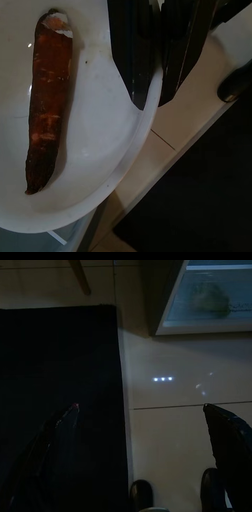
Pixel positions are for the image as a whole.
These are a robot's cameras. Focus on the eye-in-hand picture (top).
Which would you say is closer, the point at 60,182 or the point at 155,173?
the point at 60,182

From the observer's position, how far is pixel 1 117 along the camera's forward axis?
16.4cm

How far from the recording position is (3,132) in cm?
16.2

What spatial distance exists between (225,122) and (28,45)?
646 millimetres

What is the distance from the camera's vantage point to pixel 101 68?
14.0 cm

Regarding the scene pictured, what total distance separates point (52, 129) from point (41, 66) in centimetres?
4.5

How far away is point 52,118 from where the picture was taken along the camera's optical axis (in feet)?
0.450

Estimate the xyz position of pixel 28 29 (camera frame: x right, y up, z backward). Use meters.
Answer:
(-0.070, 0.070, -0.152)

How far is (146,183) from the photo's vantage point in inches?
29.40

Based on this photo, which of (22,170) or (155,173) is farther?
(155,173)

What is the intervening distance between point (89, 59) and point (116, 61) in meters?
0.076

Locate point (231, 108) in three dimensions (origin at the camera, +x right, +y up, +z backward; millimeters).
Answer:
(338, 54, -653)

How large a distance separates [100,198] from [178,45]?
6.5cm

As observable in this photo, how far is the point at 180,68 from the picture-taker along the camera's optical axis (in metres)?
0.075

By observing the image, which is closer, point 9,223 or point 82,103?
point 9,223

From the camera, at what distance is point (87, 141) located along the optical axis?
0.456 ft

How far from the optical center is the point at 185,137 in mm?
694

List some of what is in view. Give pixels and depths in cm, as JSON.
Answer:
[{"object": "bowl", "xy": [95, 157], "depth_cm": 13.2}]
